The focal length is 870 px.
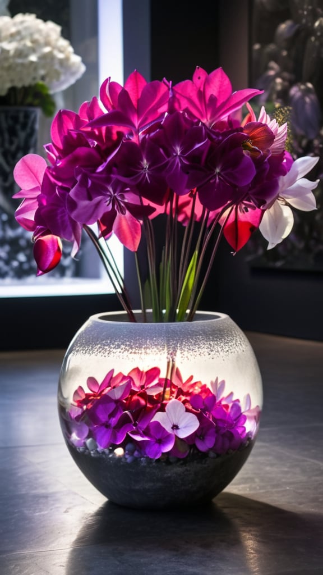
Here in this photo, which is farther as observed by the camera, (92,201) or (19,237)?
(19,237)

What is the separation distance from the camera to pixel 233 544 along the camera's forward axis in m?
1.11

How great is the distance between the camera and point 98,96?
165 inches

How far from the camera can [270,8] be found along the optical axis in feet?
13.7

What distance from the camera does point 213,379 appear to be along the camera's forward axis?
45.2 inches

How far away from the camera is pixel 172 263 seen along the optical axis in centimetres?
121

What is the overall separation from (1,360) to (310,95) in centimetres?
178

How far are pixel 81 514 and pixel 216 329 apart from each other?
1.10 ft

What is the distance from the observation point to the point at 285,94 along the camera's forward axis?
4.07 metres

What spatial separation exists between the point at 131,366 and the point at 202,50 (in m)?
3.58

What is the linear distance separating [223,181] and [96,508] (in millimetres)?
517

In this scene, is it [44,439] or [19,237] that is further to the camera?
[19,237]

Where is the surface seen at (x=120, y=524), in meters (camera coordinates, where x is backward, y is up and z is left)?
(-1.18, -0.32, 0.05)

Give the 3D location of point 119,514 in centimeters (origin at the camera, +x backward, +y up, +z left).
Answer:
(-123, -32, 6)

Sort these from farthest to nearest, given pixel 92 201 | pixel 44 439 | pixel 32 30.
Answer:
pixel 32 30 > pixel 44 439 > pixel 92 201

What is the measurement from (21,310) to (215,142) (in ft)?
9.66

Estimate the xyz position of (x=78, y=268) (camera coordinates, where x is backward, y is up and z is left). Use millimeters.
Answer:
(-4281, 95, 405)

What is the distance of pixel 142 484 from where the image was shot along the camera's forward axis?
3.82 ft

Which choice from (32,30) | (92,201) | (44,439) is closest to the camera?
(92,201)

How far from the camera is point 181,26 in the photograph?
435 centimetres

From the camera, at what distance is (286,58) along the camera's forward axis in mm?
4062

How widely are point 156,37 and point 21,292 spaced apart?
1.40 metres

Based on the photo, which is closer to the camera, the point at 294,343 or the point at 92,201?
the point at 92,201
